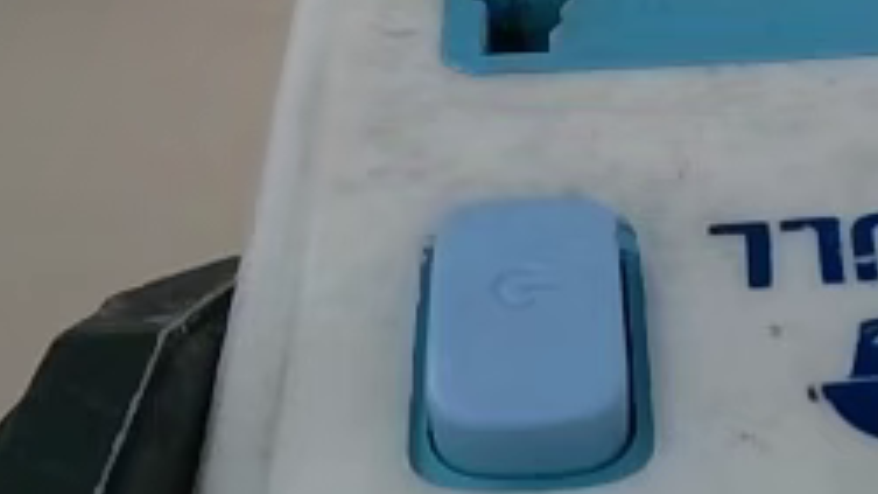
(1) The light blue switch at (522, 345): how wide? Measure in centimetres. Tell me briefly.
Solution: 1.2 centimeters or so.
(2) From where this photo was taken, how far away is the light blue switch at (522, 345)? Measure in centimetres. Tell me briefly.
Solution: About 7.1 centimeters.
